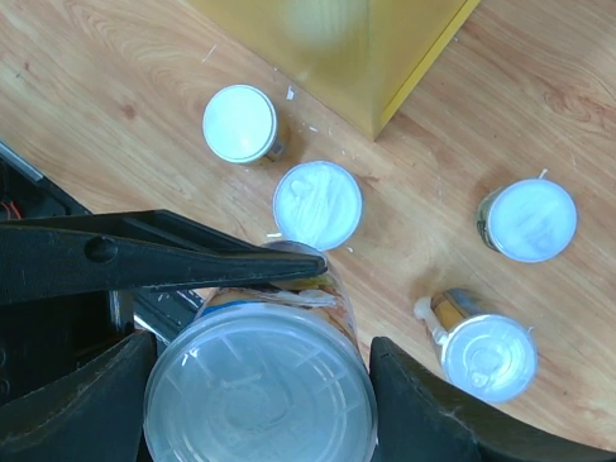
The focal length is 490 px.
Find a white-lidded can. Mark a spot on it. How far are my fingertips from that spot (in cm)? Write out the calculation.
Where the fingertips would meet: at (262, 349), depth ≈ 14.9 cm
White-lidded can: at (243, 129), depth ≈ 43.0 cm
Ahead = object depth - fingertip depth = 43.0 - 14.9 = 28.1 cm
Right of the fingertips ≈ -2.8 cm
Down from the fingertips ≈ -15.4 cm
Straight-line distance = sqrt(ahead^2 + right^2 + down^2) = sqrt(28.1^2 + (-2.8)^2 + (-15.4)^2) = 32.2 cm
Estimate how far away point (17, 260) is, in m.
0.14
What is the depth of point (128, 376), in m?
0.13
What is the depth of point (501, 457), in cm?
6.0
